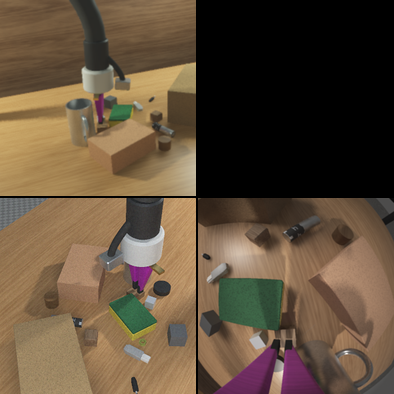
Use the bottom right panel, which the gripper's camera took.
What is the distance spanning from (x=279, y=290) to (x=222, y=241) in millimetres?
160

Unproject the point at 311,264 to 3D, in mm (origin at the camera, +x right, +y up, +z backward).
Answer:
(23, 46, -121)

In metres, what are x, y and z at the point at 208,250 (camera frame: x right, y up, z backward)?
(-0.180, 0.103, -0.106)

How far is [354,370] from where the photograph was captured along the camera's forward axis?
5.59 inches

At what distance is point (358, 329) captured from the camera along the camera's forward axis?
7.8 centimetres

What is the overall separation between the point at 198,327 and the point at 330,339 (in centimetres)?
29.7

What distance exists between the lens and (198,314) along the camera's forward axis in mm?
110

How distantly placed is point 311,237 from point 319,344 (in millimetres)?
163

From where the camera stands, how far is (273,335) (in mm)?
123

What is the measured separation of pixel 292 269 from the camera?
12.0 cm

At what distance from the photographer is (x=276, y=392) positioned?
13.2 cm

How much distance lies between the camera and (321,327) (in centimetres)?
12.7

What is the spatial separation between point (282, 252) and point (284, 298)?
0.221 ft

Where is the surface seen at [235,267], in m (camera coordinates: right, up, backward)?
(-0.093, 0.047, -0.114)

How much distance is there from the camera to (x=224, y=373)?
12.1 cm

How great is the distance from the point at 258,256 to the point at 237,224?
0.101 meters

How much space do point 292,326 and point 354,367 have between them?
0.686ft

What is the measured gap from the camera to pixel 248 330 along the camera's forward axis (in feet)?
0.395
